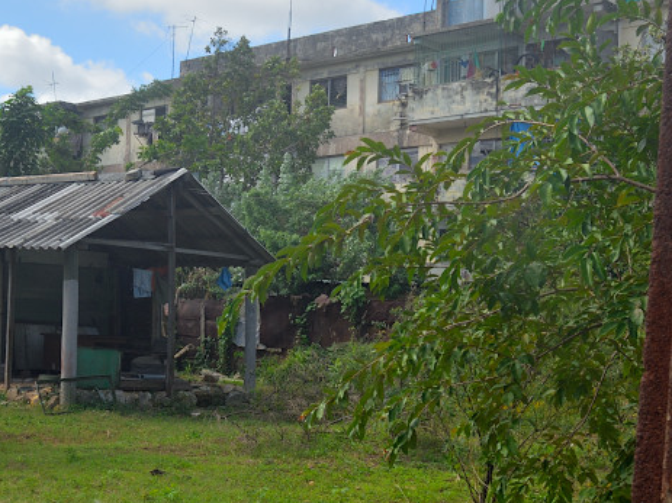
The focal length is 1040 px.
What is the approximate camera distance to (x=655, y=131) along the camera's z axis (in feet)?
9.08

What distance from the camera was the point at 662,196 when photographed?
44.9 inches

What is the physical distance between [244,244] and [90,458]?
768 cm

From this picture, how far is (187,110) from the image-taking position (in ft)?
85.6

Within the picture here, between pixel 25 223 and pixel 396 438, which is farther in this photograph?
pixel 25 223

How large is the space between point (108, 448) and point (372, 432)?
301cm

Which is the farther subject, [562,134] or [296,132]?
[296,132]

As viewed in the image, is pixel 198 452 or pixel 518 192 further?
pixel 198 452

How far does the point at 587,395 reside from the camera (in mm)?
3175

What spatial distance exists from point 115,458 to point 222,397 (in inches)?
223

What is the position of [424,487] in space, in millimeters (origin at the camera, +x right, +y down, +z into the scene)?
(802, 2144, 9225)

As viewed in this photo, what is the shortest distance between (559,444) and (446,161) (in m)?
0.97

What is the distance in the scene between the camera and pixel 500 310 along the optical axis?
3.12 meters

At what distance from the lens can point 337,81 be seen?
27995 mm

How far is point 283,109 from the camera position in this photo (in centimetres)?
2517

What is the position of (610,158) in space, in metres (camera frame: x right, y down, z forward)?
(0.75, -0.25, 2.87)

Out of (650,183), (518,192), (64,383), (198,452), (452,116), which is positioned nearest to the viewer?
(650,183)

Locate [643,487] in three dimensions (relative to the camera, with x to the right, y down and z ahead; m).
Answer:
(0.34, 0.26, 1.12)

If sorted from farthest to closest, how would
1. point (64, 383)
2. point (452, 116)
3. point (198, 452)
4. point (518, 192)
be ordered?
point (452, 116) → point (64, 383) → point (198, 452) → point (518, 192)

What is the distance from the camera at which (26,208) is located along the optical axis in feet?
55.8

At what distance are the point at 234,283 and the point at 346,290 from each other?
15.5 metres

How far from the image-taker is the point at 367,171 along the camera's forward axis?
83.3ft

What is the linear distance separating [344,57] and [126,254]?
1085 cm
